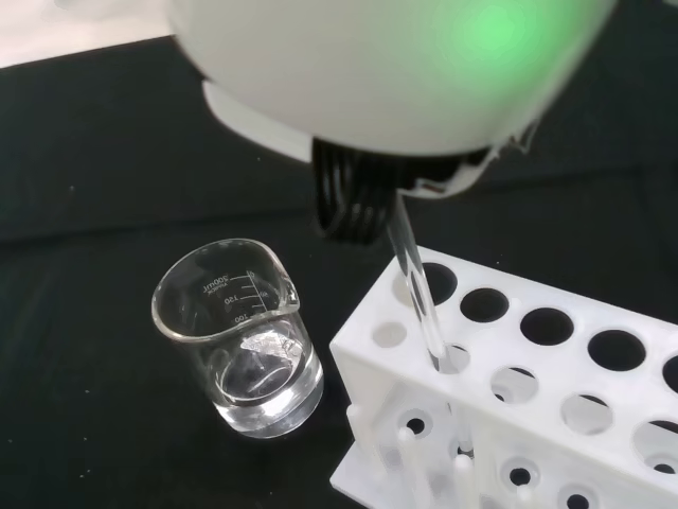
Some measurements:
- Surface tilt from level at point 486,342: 5 deg
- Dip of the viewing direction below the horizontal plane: 44 deg
